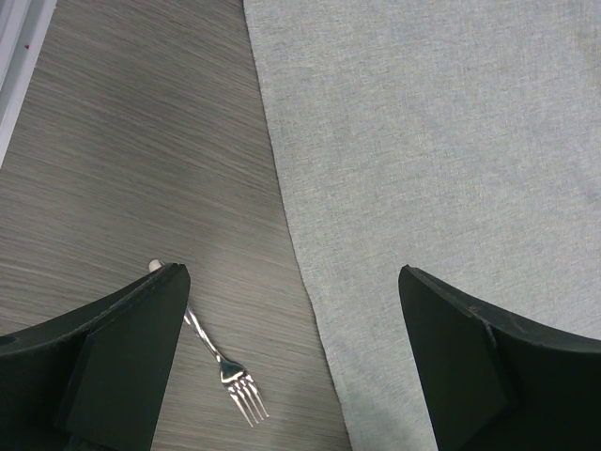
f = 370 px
**Question:** Say which of the cloth near x=435, y=126 and the fork near x=237, y=380 is closer to the gripper's fingertips.
**Answer:** The fork.

